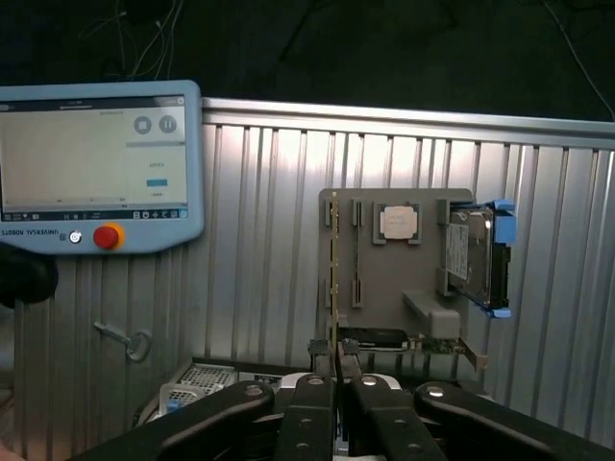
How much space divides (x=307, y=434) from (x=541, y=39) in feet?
5.336

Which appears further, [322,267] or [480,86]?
[480,86]

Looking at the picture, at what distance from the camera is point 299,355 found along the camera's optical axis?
54.4 centimetres

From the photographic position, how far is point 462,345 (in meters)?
0.455

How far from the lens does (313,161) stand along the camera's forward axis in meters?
0.531

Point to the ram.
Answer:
(334, 278)

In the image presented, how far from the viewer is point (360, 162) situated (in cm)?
52.8

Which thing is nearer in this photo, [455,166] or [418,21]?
[455,166]

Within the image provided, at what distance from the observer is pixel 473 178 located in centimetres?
52.2

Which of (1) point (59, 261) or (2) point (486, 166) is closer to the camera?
(2) point (486, 166)

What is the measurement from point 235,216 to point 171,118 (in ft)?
0.513

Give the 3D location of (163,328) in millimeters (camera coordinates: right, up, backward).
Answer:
(-210, -138, -554)

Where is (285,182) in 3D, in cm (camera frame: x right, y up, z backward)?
(-2.9, 7.3, -53.4)

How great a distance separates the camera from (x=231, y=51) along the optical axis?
1.338 m

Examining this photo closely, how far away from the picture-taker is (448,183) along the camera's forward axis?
523 mm

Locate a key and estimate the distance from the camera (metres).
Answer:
[130, 340], 0.555 metres

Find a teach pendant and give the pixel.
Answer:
(96, 162)

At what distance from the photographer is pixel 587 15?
1290 millimetres

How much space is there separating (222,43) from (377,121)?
3.443 ft

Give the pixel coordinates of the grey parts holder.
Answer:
[404, 283]
